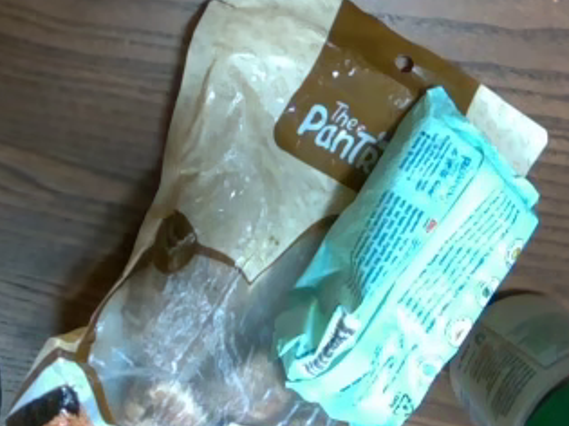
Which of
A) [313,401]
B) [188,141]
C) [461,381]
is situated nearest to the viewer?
[188,141]

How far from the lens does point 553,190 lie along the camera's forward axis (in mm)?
266

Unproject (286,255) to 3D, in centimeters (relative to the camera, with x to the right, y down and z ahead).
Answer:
(0.1, 1.6, 22.3)

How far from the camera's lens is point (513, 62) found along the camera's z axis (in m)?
0.241

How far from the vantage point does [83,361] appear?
0.733 ft

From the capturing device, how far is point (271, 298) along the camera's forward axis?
0.223 metres

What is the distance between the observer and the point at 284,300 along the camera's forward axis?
0.225m

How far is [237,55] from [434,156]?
80 millimetres

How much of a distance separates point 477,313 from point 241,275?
3.71 inches

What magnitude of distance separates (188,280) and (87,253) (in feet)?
0.177

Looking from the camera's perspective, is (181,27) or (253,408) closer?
(181,27)

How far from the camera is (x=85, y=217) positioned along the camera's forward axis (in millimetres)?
232

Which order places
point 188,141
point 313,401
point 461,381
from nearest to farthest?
1. point 188,141
2. point 313,401
3. point 461,381

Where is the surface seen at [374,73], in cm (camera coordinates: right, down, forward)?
(3.4, -5.2, 21.7)

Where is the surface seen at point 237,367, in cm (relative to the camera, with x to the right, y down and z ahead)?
(-1.8, 5.8, 22.7)

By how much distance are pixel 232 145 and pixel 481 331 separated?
0.143 m

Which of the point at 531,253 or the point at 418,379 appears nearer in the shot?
the point at 418,379

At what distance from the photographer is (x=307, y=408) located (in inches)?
9.51

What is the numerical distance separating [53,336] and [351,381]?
4.91 inches

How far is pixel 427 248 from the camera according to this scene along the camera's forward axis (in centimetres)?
21.9

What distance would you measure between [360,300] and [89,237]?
4.33 inches

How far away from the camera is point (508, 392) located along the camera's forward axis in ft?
0.770

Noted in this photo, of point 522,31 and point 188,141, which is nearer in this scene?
point 188,141
